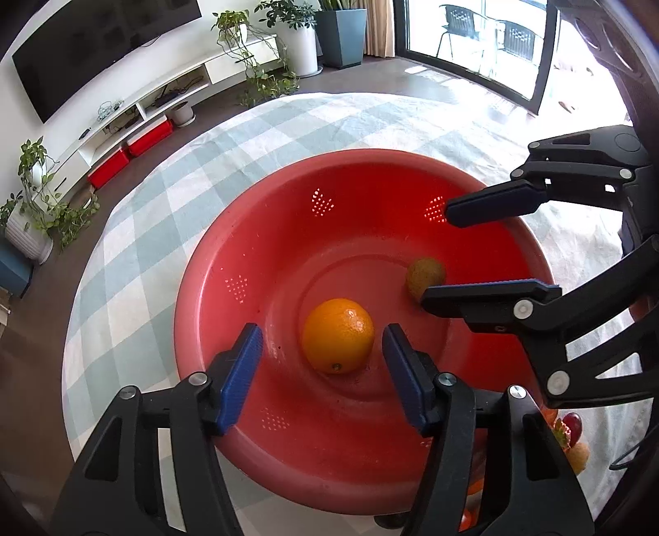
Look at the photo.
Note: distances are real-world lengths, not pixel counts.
Work out how far the spot at pixel (248, 208) is from the spot at pixel (312, 196). Answer in a sentence.
The actual distance between the spot at pixel (248, 208) and the spot at pixel (312, 196) is close to 0.045 meters.
How far off is the spot at pixel (443, 303) from whoever took this picture? Answer in a sentence.
The spot at pixel (443, 303) is at a depth of 0.112 meters.
Tell me the distance from the viewpoint to the spot at pixel (312, 196). Answer in a sentence.
The camera sees the spot at pixel (312, 196) at a depth of 0.173 meters.
Depth check: which is nearer the camera, the spot at pixel (248, 208) or the spot at pixel (302, 274)? Answer in a sentence.
Of the spot at pixel (248, 208) and the spot at pixel (302, 274), nearest the camera position is the spot at pixel (248, 208).
I wonder if the spot at pixel (280, 306) is further away from the camera than the spot at pixel (264, 433).
yes
